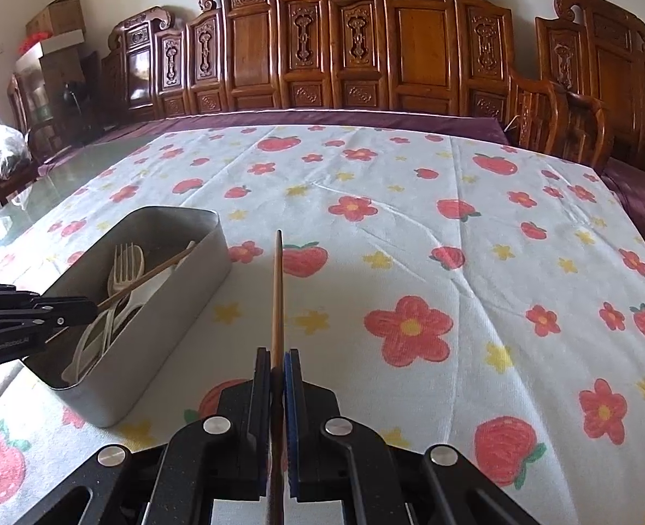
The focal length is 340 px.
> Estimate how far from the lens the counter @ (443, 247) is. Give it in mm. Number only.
321
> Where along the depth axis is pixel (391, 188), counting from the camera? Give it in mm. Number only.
423
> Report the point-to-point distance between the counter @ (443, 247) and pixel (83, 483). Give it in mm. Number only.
329
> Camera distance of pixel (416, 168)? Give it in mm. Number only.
467
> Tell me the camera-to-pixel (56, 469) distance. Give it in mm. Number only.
148
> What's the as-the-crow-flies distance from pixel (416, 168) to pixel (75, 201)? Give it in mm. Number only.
600
